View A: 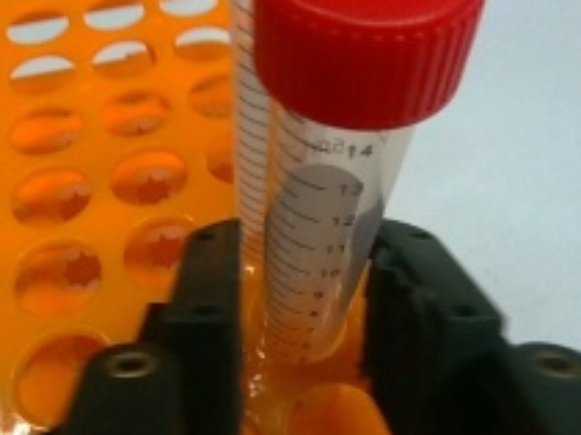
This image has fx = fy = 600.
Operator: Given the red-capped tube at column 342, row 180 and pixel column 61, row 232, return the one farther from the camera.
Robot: Pixel column 61, row 232
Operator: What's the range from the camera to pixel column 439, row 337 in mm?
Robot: Approximately 73 millimetres
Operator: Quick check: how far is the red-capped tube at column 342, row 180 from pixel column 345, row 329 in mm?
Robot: Approximately 38 millimetres
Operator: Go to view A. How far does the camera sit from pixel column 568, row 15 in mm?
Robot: Approximately 262 millimetres
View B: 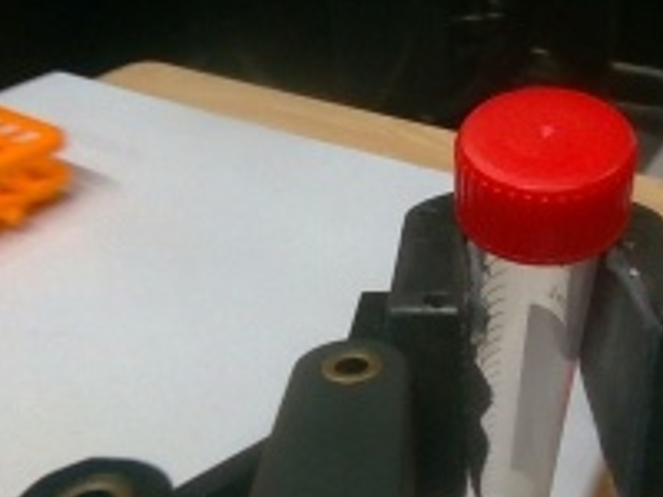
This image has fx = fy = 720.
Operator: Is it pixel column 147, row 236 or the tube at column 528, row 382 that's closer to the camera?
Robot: The tube at column 528, row 382
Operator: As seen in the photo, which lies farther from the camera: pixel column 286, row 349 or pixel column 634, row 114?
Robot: Pixel column 634, row 114
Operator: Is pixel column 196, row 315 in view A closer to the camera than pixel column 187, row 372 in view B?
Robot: Yes
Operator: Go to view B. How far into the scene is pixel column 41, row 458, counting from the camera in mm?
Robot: Approximately 337 millimetres
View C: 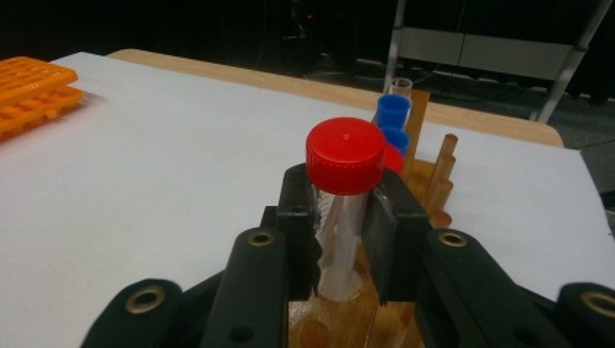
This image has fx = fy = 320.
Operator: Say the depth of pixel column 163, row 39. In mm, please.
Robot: Approximately 1549 millimetres
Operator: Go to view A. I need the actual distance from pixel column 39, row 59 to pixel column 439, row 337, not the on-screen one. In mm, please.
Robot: Approximately 140 millimetres
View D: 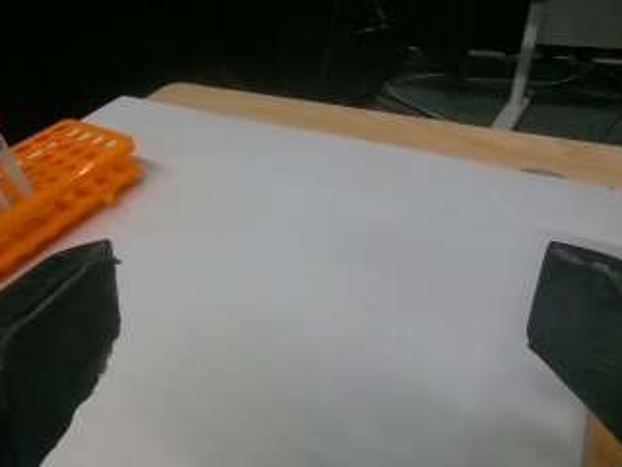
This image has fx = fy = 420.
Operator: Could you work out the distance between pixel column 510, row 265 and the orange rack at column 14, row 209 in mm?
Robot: Approximately 382 millimetres
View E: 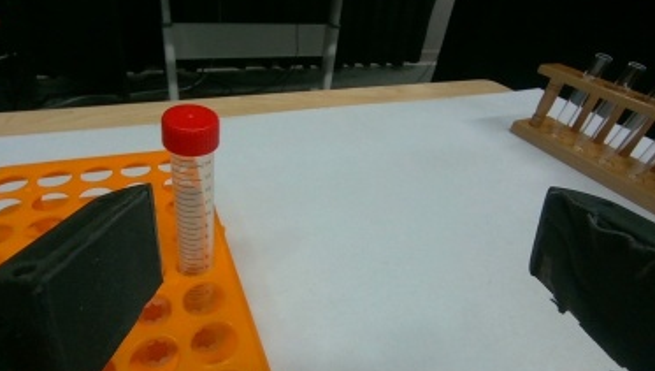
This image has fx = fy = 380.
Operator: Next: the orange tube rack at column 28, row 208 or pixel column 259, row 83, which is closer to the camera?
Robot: The orange tube rack at column 28, row 208
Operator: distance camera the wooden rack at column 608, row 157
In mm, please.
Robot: Approximately 428 millimetres
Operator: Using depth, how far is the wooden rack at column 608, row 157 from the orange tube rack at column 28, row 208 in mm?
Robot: Approximately 523 millimetres
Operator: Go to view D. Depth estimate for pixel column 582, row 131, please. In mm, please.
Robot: Approximately 1485 millimetres
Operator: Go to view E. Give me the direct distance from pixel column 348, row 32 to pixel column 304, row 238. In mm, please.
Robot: Approximately 2266 millimetres
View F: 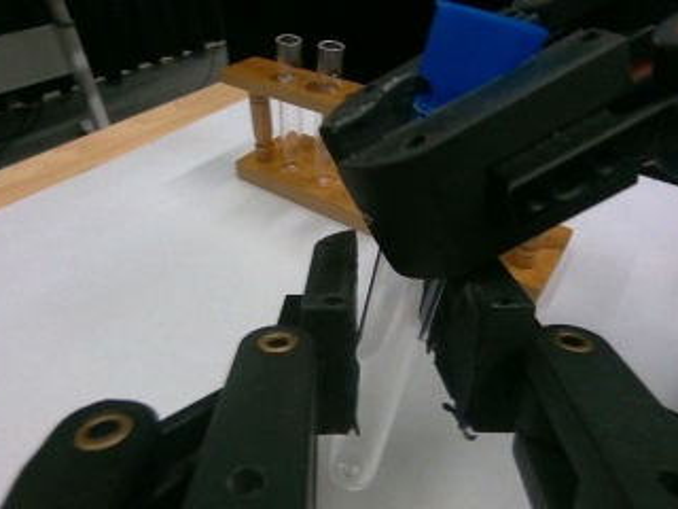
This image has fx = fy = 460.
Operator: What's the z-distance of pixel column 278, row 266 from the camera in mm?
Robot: Approximately 291 millimetres
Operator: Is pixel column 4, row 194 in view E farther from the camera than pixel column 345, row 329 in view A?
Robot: Yes
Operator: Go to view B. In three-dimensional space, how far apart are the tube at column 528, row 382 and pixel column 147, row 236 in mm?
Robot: Approximately 408 millimetres
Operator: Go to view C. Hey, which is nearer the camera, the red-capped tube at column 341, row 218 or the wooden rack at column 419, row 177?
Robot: The red-capped tube
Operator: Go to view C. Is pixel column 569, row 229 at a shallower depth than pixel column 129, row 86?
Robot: Yes
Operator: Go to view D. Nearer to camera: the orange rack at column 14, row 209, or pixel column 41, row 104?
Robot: The orange rack at column 14, row 209
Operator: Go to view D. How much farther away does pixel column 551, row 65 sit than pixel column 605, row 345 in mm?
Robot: Approximately 1742 millimetres
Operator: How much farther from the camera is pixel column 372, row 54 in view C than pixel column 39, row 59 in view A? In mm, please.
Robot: 1890 millimetres
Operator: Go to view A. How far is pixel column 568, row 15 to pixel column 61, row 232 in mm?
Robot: Approximately 232 millimetres
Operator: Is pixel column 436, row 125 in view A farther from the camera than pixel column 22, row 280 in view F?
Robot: No
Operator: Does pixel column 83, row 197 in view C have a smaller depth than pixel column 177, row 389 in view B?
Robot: Yes
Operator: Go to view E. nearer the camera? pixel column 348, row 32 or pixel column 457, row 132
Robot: Pixel column 457, row 132
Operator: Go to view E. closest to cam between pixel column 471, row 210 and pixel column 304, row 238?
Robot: Pixel column 304, row 238
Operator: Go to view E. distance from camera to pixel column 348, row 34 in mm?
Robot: Approximately 2325 millimetres
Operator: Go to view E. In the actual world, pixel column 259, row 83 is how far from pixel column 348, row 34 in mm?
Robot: Approximately 671 millimetres
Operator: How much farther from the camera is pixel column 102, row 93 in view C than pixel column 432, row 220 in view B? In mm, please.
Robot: 361 millimetres
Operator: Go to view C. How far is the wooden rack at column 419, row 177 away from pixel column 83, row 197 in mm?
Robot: Approximately 309 millimetres
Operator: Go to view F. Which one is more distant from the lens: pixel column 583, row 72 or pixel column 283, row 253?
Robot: Pixel column 283, row 253
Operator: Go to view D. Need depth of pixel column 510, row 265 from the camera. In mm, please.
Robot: Approximately 298 millimetres
